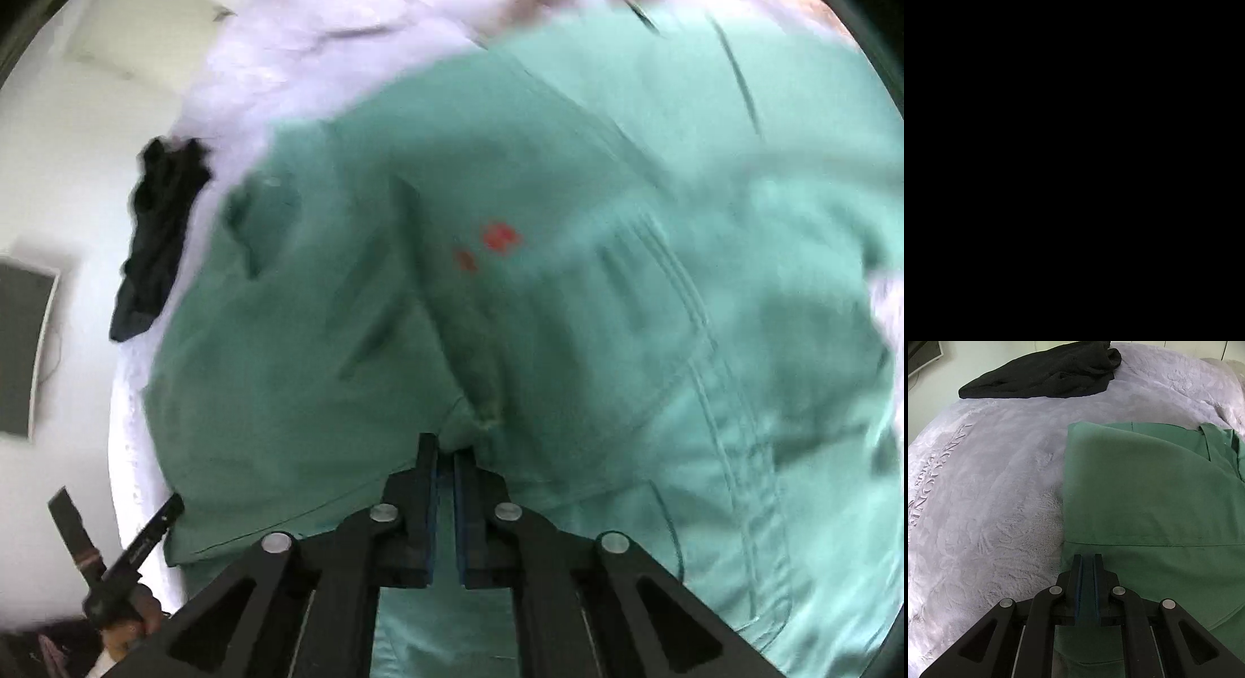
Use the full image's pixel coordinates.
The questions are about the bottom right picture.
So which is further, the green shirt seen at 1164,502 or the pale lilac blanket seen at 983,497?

the pale lilac blanket

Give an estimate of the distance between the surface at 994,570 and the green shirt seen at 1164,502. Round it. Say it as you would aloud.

fifteen centimetres

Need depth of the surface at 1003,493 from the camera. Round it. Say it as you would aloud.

fourteen centimetres

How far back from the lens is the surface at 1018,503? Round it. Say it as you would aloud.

thirteen centimetres

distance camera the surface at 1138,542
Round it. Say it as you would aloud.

eleven centimetres

